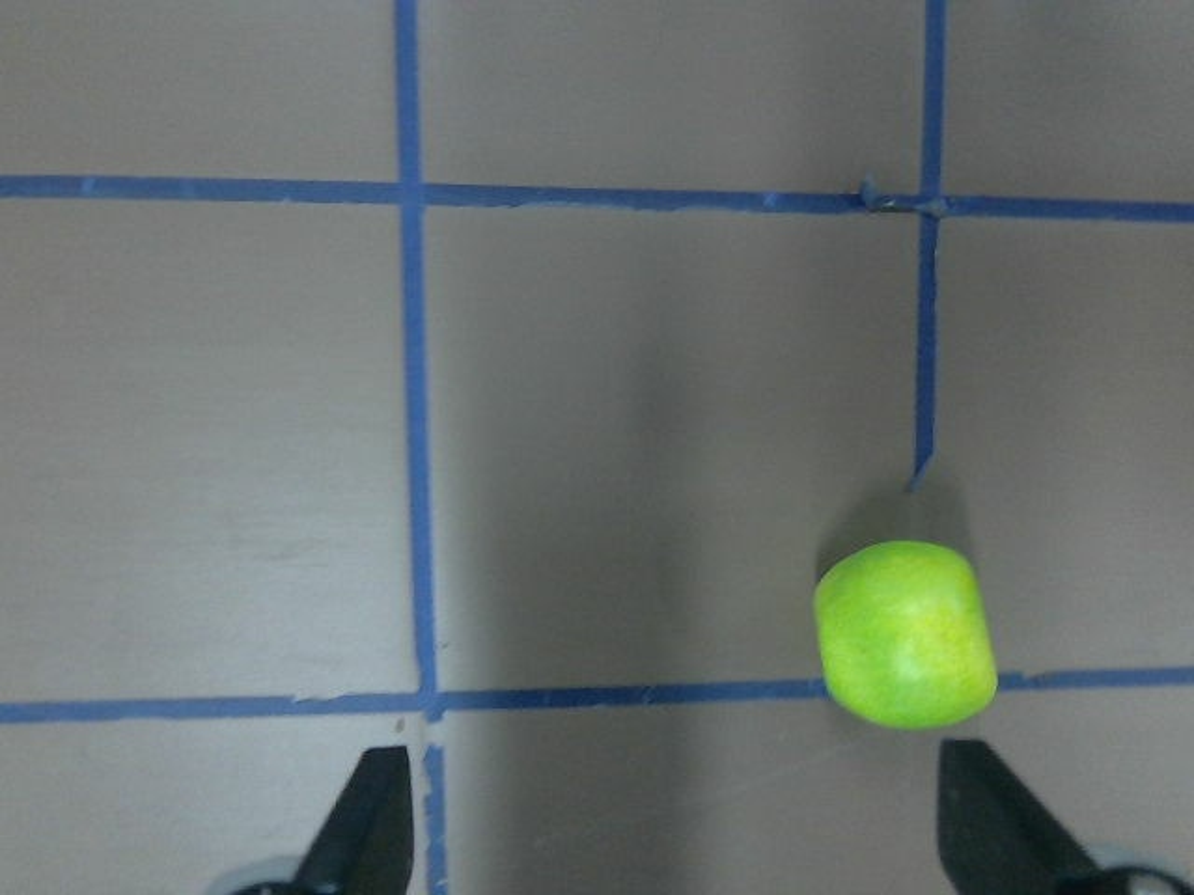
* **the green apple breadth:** 0.070 metres
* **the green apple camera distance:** 0.366 metres
